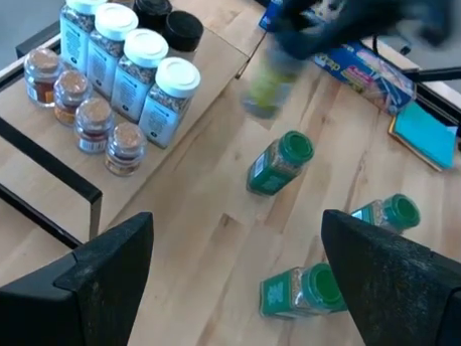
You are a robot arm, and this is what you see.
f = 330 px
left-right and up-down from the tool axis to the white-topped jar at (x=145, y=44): 0.072m to the left, 0.060m up.
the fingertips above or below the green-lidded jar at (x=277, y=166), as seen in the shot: Below.
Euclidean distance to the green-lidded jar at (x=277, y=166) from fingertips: 0.317m.
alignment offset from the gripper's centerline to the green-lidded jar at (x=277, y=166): 0.081m to the right, 0.085m down.
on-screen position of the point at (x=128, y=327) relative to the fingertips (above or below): Below.
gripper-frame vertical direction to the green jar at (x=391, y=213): Down.
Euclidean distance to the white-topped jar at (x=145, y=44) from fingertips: 0.276m.
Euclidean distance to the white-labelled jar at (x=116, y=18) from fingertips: 0.309m.
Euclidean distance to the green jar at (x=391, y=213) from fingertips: 0.380m.
